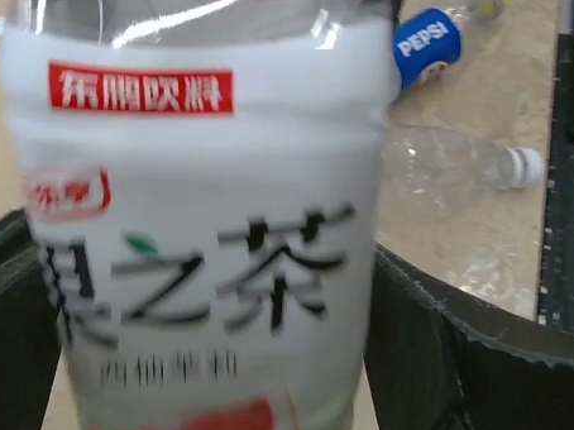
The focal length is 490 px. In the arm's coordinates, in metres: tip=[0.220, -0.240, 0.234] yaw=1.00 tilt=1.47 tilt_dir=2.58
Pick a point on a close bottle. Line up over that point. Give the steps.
Close bottle: pixel (204, 237)
Where the gripper would land: (209, 246)
Gap right in the image ≈ 0.011 m
Gap up in the image ≈ -0.028 m
Image right, in the arm's axes = (cos(yaw), sin(yaw)) = (cos(1.00), sin(1.00)) = (0.540, 0.841)
Image up, in the arm's axes = (-sin(yaw), cos(yaw)) = (-0.841, 0.540)
Move = gap right * image right + gap up * image up = 0.011 * (0.540, 0.841) + (-0.028) * (-0.841, 0.540) = (0.029, -0.006) m
Goal = tip + move = (0.220, -0.240) + (0.029, -0.006) = (0.249, -0.246) m
Distance to move = sqrt(0.029^2 + (-0.006)^2) = 0.030 m
Already lined up (within 0.02 m)? 0.030 >= 0.02, so no
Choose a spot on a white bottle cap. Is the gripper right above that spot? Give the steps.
White bottle cap: pixel (524, 165)
Where the gripper would land: (209, 246)
Gap right in the image ≈ 0.199 m
Gap up in the image ≈ 0.143 m
Image right, in the arm's axes = (cos(yaw), sin(yaw)) = (cos(1.00), sin(1.00)) = (0.540, 0.841)
Image up, in the arm's axes = (-sin(yaw), cos(yaw)) = (-0.841, 0.540)
Move = gap right * image right + gap up * image up = 0.199 * (0.540, 0.841) + 0.143 * (-0.841, 0.540) = (-0.013, 0.245) m
Goal = tip + move = (0.220, -0.240) + (-0.013, 0.245) = (0.207, 0.005) m
Distance to move = sqrt((-0.013)^2 + 0.245^2) = 0.245 m
Lined up (within 0.02 m)? 0.245 >= 0.02, so no
